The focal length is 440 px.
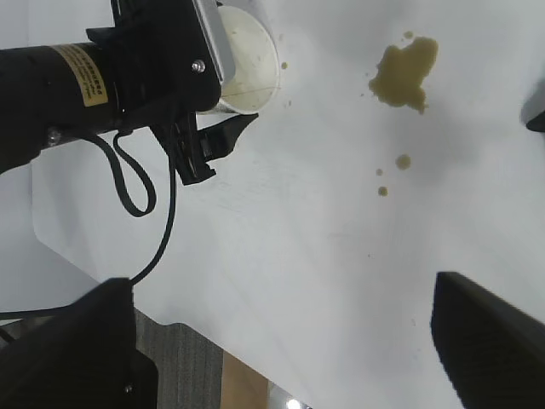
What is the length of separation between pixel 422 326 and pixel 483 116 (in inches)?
6.07

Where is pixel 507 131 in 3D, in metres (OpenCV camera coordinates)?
(0.144, -0.039, 0.274)

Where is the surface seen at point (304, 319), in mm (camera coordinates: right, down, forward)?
(26, 111, 387)

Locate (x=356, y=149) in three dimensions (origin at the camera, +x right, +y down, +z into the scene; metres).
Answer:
(0.063, -0.035, 0.342)

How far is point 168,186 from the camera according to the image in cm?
49.3

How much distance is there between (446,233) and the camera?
304 mm

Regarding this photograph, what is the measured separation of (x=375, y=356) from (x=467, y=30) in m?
0.246

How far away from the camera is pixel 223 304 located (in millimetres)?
448

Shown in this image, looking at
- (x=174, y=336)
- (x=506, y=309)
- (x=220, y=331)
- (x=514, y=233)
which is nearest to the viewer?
(x=506, y=309)

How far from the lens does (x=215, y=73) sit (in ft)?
0.750

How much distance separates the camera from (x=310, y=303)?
38.1cm

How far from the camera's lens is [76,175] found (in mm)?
617

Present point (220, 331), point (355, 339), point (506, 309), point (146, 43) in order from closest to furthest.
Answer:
1. point (506, 309)
2. point (146, 43)
3. point (355, 339)
4. point (220, 331)

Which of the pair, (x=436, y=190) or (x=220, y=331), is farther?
(x=220, y=331)

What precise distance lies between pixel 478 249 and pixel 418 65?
13.1cm

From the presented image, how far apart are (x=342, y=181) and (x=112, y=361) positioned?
0.880 ft

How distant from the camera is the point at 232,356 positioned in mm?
449

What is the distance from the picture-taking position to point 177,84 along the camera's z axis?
9.20 inches

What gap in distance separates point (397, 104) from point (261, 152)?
0.136 m

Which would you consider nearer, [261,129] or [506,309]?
[506,309]

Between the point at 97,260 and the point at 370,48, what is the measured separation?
0.457m

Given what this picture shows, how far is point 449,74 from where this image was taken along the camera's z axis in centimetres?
29.2
